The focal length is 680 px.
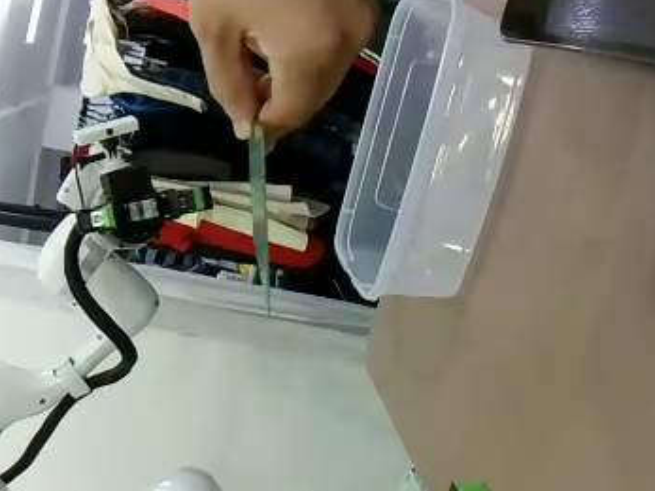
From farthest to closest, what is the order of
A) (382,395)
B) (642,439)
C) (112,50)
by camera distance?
(112,50)
(382,395)
(642,439)

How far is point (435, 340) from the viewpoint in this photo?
762 mm

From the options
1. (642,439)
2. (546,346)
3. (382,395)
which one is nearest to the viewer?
(642,439)

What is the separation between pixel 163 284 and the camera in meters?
2.19

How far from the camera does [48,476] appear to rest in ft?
6.45

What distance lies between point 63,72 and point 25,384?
20.500ft

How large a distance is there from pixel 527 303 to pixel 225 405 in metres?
1.53

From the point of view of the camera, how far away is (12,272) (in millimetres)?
1956

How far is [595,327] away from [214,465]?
5.740 feet

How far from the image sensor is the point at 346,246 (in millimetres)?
844

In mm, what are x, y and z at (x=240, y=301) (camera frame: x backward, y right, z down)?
(-2214, -283, 181)

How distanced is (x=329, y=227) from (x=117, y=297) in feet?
4.29

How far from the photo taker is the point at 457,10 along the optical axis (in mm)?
609

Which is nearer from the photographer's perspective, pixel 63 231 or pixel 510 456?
pixel 510 456

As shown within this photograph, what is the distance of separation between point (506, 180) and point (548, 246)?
0.392ft

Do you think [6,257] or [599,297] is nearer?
[599,297]

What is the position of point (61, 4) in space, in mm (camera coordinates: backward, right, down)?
(-5836, -2446, -2333)

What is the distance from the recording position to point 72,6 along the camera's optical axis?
6216 millimetres

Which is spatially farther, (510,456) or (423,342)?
(423,342)

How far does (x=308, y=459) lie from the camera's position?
2.07 m

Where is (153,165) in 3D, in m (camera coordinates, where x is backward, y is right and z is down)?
(-1.878, -0.487, -0.233)

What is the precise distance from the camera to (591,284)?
50.5 centimetres

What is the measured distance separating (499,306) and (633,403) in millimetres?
225
